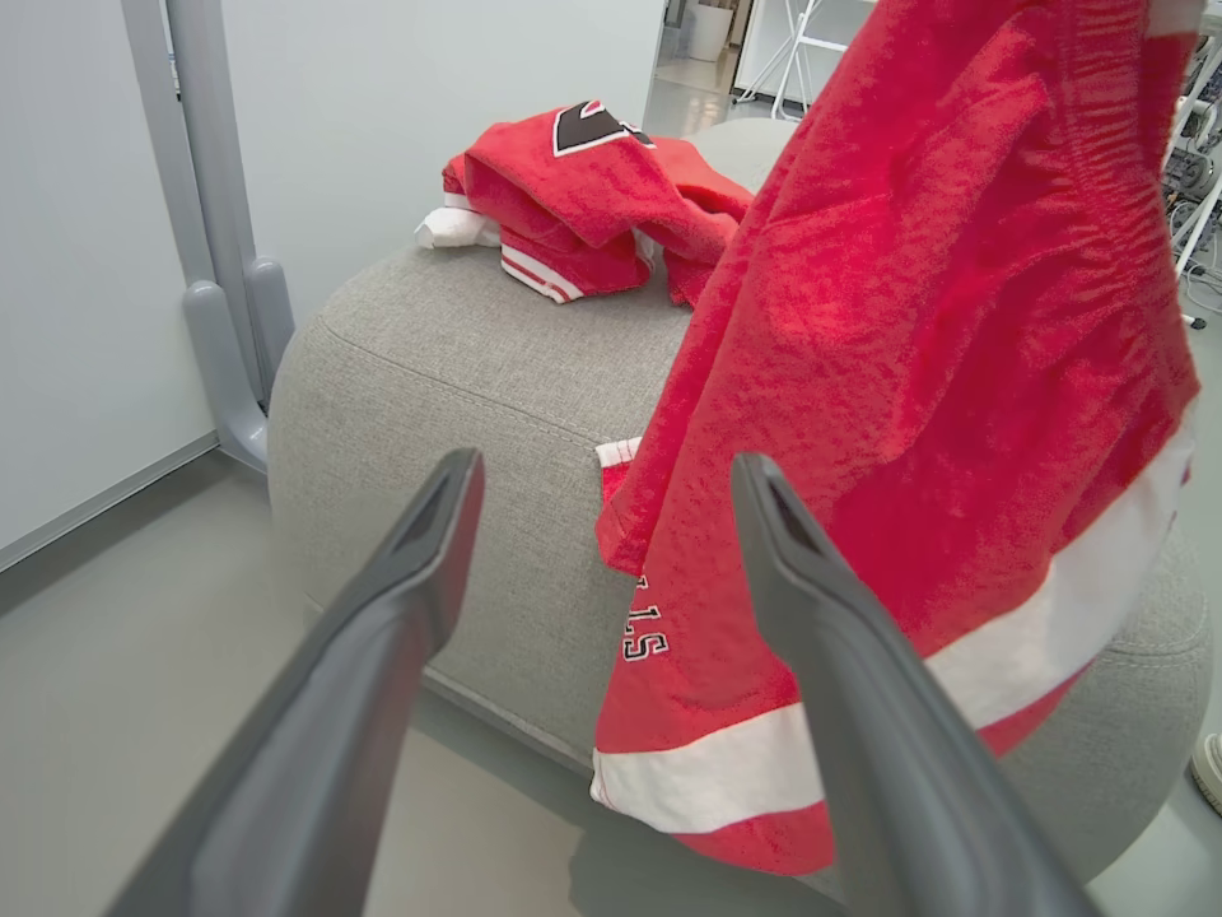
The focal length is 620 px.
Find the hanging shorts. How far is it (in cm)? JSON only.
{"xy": [919, 420], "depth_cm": 18.2}
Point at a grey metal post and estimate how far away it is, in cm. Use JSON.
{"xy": [213, 228], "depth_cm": 59.0}
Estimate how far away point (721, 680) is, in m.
0.247
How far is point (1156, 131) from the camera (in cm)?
14.6
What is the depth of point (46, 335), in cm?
49.1
